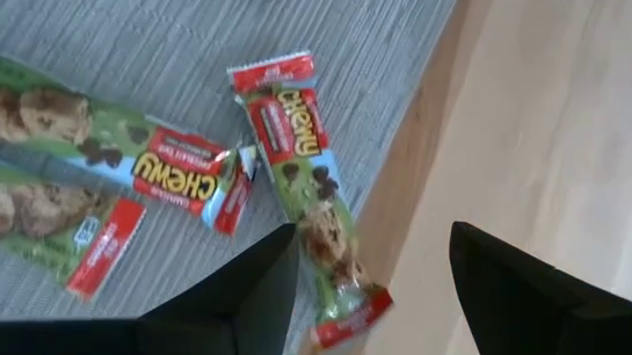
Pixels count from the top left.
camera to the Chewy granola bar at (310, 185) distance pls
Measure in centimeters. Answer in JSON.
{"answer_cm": 17.9}

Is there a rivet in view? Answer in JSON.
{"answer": false}

